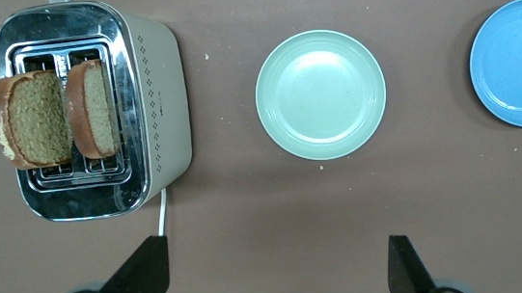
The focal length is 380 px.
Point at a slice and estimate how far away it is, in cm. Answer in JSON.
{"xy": [33, 132], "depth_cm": 39.4}
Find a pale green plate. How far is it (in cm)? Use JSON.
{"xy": [320, 91], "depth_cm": 58.7}
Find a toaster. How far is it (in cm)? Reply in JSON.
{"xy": [65, 33], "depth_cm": 40.8}
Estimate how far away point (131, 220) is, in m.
0.610
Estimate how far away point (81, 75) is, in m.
0.376
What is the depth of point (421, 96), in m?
0.589
